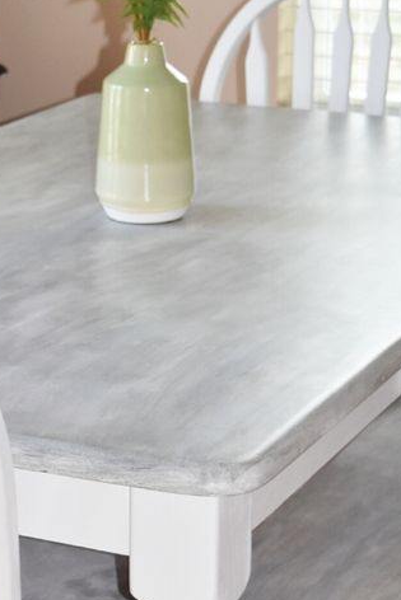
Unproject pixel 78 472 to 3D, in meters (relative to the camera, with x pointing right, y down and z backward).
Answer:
(-0.10, 0.14, -1.37)

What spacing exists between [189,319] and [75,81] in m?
2.50

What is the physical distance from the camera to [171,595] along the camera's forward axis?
1.39 metres

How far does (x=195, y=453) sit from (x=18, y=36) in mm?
2903

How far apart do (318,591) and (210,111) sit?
110 cm

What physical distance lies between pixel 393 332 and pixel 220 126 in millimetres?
974

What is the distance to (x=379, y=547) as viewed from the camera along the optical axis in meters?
1.82

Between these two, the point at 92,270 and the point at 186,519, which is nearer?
the point at 186,519

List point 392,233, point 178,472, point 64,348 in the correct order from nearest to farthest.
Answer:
1. point 178,472
2. point 64,348
3. point 392,233

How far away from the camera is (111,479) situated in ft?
4.45

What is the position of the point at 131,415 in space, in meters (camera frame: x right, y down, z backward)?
(-0.06, 0.10, -1.42)

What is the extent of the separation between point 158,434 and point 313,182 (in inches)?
34.5

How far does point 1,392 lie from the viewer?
147cm

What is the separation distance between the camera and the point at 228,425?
140cm

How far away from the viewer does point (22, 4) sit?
4064mm

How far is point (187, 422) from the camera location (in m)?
1.41

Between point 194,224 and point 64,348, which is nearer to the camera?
point 64,348

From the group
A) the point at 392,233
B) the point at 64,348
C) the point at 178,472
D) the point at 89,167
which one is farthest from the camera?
the point at 89,167

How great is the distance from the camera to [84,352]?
1.57 metres

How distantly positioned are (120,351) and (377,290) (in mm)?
320

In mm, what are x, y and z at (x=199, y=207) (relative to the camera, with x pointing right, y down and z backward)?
(-2, -116, -2089)

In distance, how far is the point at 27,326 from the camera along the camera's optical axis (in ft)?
5.37

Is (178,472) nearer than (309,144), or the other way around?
(178,472)
